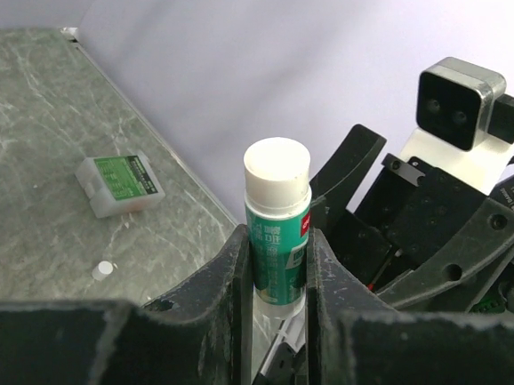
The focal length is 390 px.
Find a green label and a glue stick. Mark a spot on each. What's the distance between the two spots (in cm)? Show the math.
Green label: pixel (122, 169), depth: about 59.9 cm
Glue stick: pixel (277, 157), depth: about 10.1 cm
Gap in the image plane: about 27.4 cm
Depth gap = 59.9 - 10.1 = 49.8 cm
Distance = sqrt(gap in the image plane^2 + depth gap^2) = sqrt(27.4^2 + 49.8^2) = 56.8 cm
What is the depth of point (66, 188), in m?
0.560
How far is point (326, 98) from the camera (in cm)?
69.2
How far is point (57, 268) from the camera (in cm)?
49.0
